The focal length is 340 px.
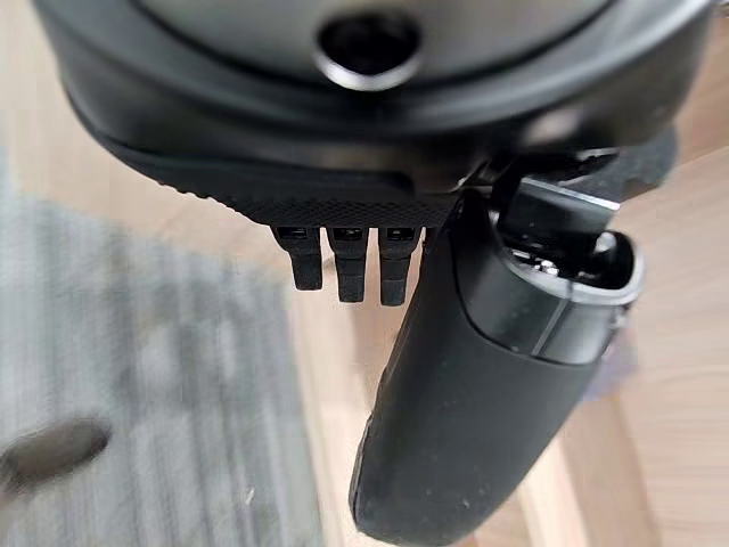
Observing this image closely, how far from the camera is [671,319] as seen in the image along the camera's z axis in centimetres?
51.1

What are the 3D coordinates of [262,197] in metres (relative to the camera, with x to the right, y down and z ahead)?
(-0.023, -0.017, 0.065)

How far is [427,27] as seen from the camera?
3.9 centimetres

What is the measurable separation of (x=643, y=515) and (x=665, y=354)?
0.232 m

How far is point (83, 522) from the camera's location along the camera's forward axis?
0.442m

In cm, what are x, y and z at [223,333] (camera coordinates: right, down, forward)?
(-28.6, 8.3, 62.2)

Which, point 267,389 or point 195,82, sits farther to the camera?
point 267,389

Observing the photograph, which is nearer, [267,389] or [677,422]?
[677,422]

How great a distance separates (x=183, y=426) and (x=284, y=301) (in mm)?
274

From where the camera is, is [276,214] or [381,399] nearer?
[381,399]

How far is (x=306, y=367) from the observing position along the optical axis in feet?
2.148

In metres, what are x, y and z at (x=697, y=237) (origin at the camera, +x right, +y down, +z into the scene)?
(0.441, -0.069, 0.486)

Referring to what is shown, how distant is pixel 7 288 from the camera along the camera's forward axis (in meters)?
0.457

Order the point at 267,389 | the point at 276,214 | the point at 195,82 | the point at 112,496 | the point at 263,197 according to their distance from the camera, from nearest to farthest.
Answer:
1. the point at 195,82
2. the point at 263,197
3. the point at 276,214
4. the point at 112,496
5. the point at 267,389

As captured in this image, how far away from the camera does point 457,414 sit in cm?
6.2

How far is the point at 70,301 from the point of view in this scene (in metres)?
0.497

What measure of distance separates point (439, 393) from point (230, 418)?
0.627m

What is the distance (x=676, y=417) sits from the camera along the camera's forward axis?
510 mm

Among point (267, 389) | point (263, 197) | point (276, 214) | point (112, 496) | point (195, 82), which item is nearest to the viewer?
point (195, 82)

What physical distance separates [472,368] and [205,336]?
2.088 feet

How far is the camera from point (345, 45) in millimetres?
42

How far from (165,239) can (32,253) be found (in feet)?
0.572
